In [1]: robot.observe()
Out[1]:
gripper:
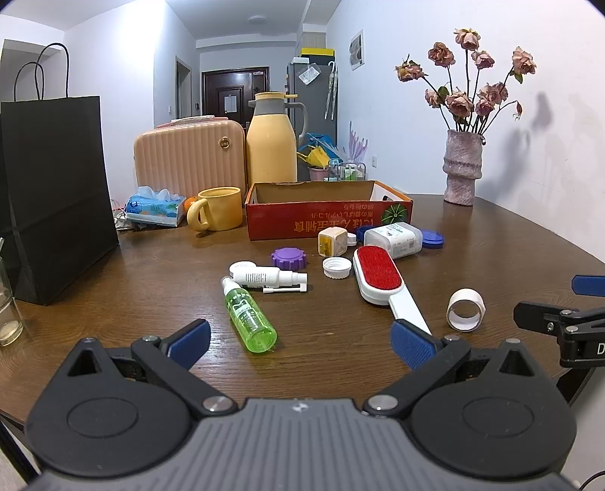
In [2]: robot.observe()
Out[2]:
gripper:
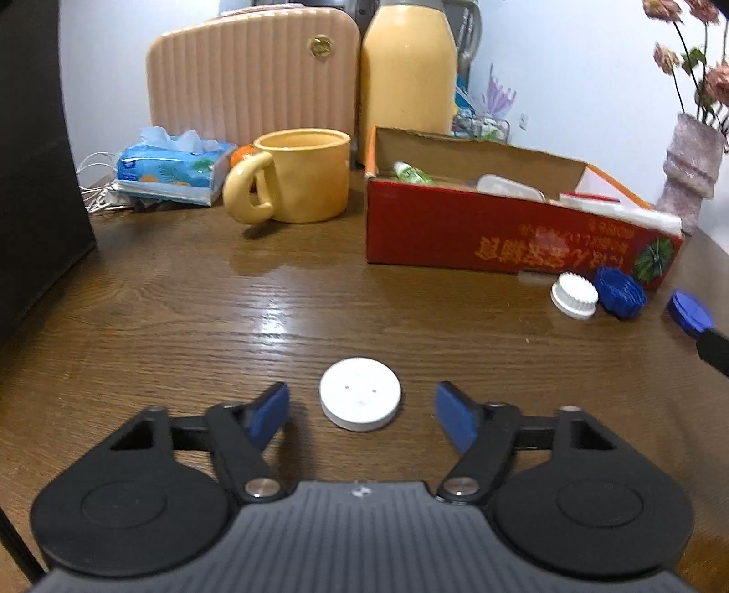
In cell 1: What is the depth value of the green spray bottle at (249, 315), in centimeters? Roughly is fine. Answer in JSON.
{"result_cm": 27}
